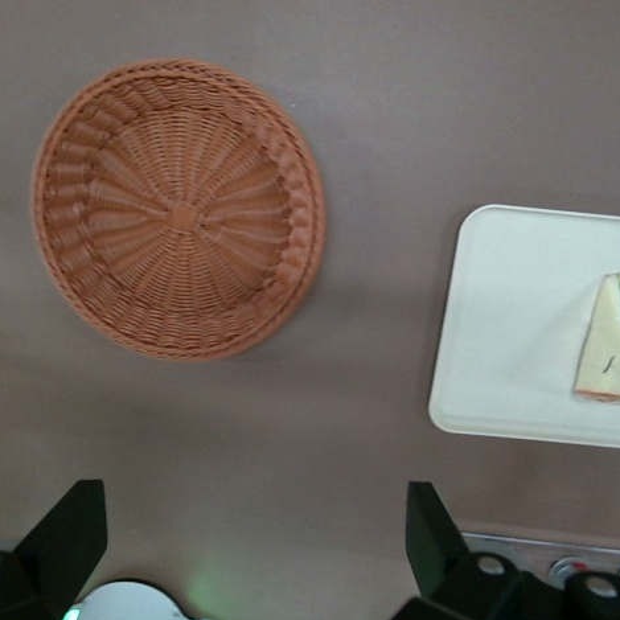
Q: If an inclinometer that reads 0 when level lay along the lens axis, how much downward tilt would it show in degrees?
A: Roughly 75 degrees.
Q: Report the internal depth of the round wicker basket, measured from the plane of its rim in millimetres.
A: Roughly 45mm.
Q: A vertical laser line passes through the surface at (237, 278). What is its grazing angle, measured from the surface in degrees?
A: Roughly 90 degrees.
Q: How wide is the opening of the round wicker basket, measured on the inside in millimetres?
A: Roughly 275mm.
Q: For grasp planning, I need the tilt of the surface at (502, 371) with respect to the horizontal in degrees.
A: Roughly 0 degrees.
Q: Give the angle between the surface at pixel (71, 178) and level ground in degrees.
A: Roughly 57 degrees.
